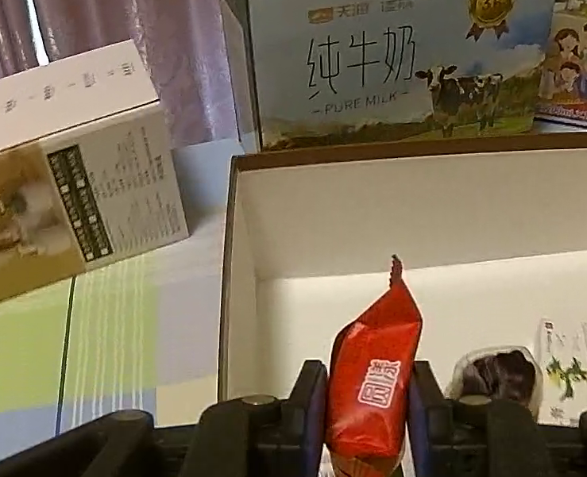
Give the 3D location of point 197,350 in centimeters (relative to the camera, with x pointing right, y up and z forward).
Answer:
(-6.9, -7.8, 41.0)

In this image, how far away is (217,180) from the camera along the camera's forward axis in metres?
0.553

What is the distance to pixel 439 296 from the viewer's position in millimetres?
425

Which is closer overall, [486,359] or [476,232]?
[486,359]

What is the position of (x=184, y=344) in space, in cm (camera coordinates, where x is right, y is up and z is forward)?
(-7.8, -7.5, 41.4)

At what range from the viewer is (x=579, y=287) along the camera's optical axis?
41.7cm

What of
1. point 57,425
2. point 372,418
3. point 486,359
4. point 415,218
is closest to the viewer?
point 372,418

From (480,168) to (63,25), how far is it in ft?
3.783

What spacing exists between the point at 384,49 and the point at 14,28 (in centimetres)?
108.5

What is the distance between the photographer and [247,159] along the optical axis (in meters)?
0.376

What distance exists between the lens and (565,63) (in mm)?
536

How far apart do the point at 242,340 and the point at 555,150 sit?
0.800 feet

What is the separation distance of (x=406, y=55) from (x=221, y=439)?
0.410 m

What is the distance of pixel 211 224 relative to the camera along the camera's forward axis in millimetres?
507

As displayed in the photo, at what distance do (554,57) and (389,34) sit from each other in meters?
0.219

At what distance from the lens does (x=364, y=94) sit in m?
0.460

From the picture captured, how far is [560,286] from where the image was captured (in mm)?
419

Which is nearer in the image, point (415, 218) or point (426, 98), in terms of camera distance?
point (415, 218)

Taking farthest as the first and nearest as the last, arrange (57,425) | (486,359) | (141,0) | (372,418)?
1. (141,0)
2. (57,425)
3. (486,359)
4. (372,418)

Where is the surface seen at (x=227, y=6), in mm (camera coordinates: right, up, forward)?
(-56, 184, 447)

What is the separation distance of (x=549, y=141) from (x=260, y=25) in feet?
0.709

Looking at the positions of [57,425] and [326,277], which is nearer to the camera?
[57,425]

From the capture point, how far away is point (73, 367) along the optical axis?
1.324 feet
